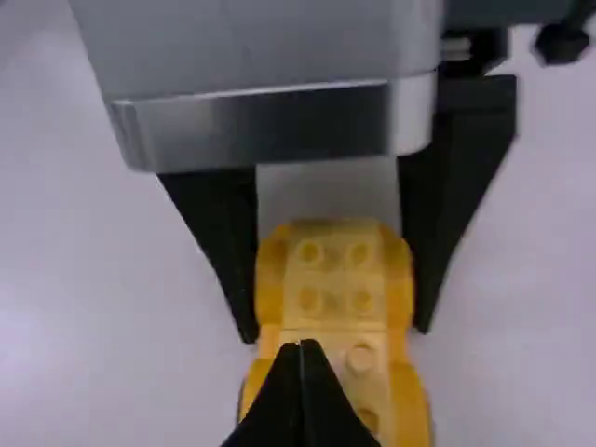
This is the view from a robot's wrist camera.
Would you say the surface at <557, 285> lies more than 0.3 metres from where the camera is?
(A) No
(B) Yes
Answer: (A)
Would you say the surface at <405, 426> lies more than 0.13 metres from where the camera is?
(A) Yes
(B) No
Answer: (B)
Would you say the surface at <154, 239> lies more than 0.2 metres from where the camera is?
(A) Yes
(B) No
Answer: (B)
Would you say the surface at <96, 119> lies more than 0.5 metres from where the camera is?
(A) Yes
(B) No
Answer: (B)
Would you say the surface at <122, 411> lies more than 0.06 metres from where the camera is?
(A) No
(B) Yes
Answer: (B)
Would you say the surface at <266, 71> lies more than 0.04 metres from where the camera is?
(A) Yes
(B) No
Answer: (A)
